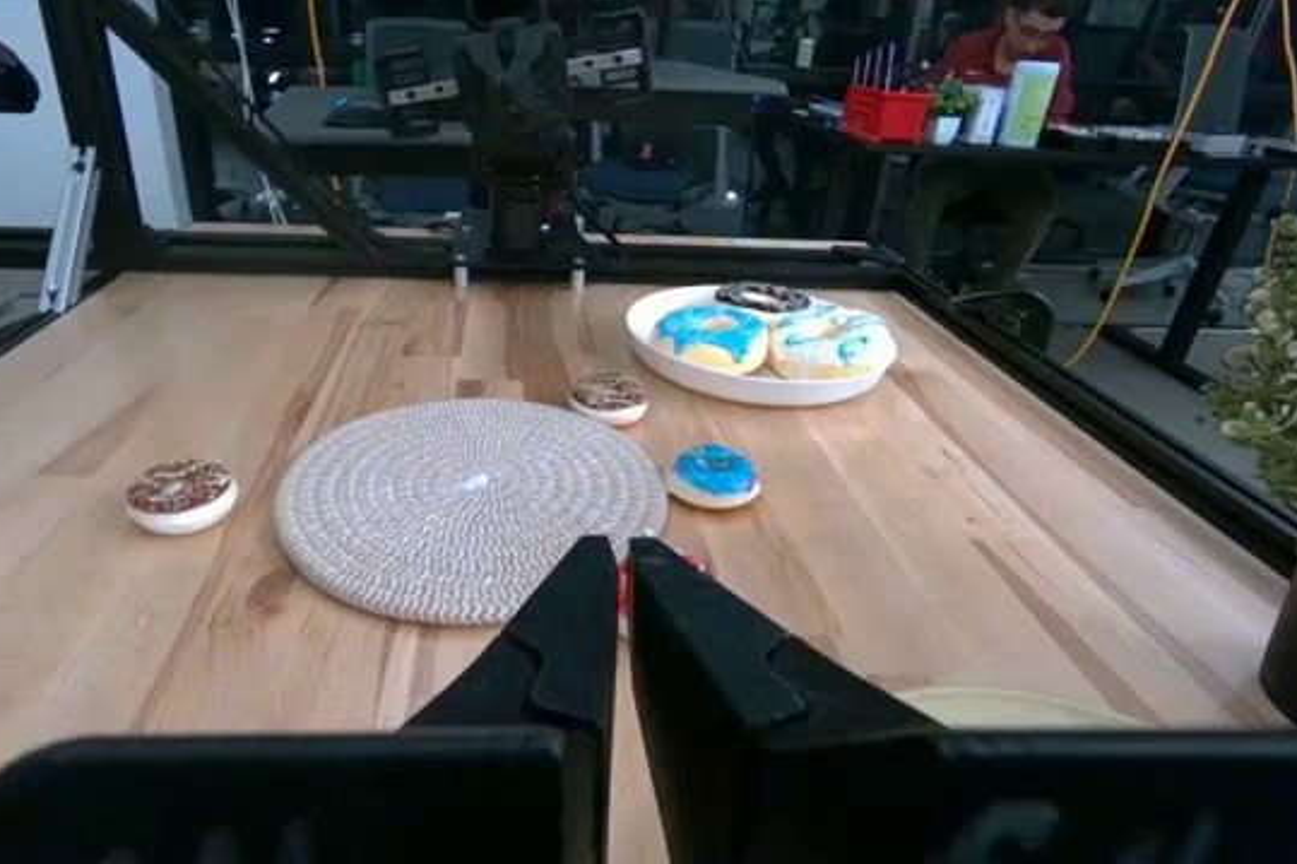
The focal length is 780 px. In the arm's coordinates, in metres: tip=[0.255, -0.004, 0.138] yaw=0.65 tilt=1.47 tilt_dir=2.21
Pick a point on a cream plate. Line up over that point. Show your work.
Cream plate: pixel (771, 391)
Where the gripper would land: below the picture
Offset right in the picture ≈ 0.133 m
Offset up in the picture ≈ 0.375 m
Picture right, in the arm's axes = (cos(yaw), sin(yaw)) = (cos(0.65), sin(0.65)) = (0.796, 0.605)
Picture up, in the arm's axes = (-sin(yaw), cos(yaw)) = (-0.605, 0.796)
Move = offset right × picture right + offset up × picture up = 0.133 × (0.796, 0.605) + 0.375 × (-0.605, 0.796) = (-0.121, 0.379) m
Target = tip + move = (0.255, -0.004) + (-0.121, 0.379) = (0.134, 0.375) m
Distance to move = √((-0.121)² + 0.379²) = 0.398 m
Lined up before the move (within 0.02 m)? 0.398 ≥ 0.02, so no
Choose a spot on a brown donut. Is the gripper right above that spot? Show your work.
Brown donut: pixel (179, 487)
Where the gripper would land: below the picture
Offset right in the picture ≈ -0.186 m
Offset up in the picture ≈ 0.233 m
Picture right, in the arm's axes = (cos(yaw), sin(yaw)) = (cos(0.65), sin(0.65)) = (0.796, 0.605)
Picture up, in the arm's axes = (-sin(yaw), cos(yaw)) = (-0.605, 0.796)
Move = offset right × picture right + offset up × picture up = -0.186 × (0.796, 0.605) + 0.233 × (-0.605, 0.796) = (-0.289, 0.073) m
Target = tip + move = (0.255, -0.004) + (-0.289, 0.073) = (-0.034, 0.069) m
Distance to move = √((-0.289)² + 0.073²) = 0.298 m
Lined up (within 0.02 m)? 0.298 ≥ 0.02, so no
